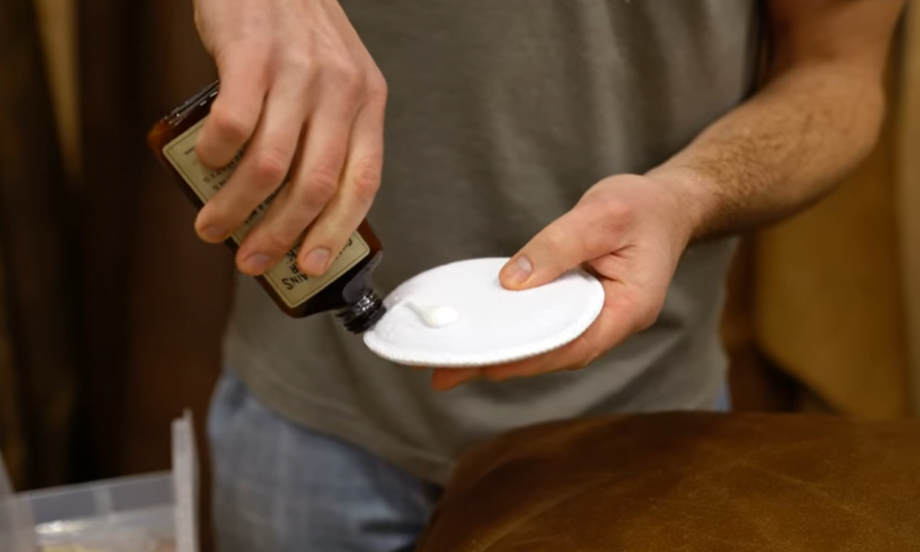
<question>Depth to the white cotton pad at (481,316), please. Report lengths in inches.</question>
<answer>about 25.2 in</answer>
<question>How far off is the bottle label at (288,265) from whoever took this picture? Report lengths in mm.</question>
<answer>about 635 mm</answer>
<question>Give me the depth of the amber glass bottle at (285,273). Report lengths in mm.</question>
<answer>about 637 mm</answer>
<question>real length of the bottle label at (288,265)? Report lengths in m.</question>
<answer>about 0.098 m</answer>
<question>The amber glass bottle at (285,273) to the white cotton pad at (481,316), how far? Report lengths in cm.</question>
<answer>about 9.2 cm</answer>
